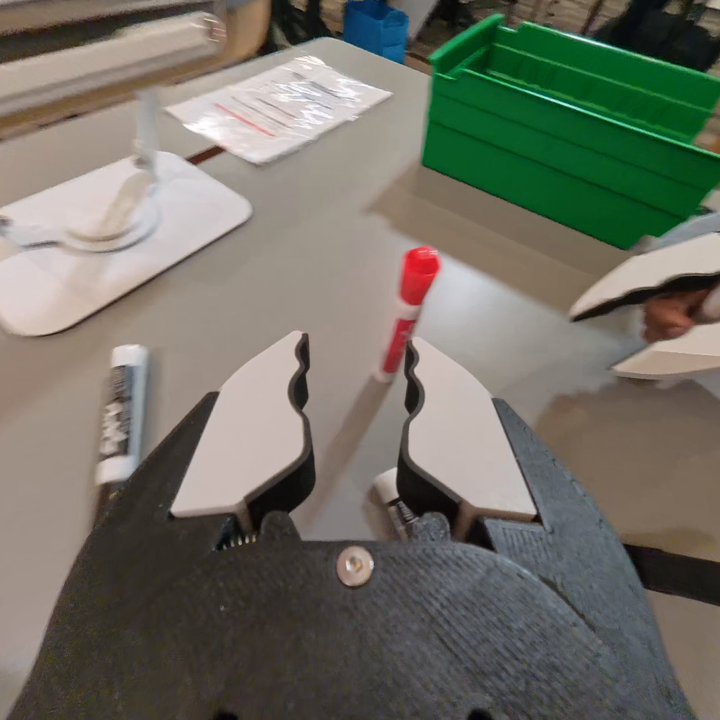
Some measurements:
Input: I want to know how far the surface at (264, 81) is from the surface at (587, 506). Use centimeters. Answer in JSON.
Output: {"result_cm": 64.3}
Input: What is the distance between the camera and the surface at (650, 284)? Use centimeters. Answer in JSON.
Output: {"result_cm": 18.1}
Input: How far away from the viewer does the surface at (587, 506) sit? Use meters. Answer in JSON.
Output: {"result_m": 0.063}
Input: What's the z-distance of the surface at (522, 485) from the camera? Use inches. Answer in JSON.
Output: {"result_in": 2.6}
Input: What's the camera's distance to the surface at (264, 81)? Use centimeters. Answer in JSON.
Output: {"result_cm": 46.6}
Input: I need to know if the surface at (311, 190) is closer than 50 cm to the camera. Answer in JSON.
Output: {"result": true}
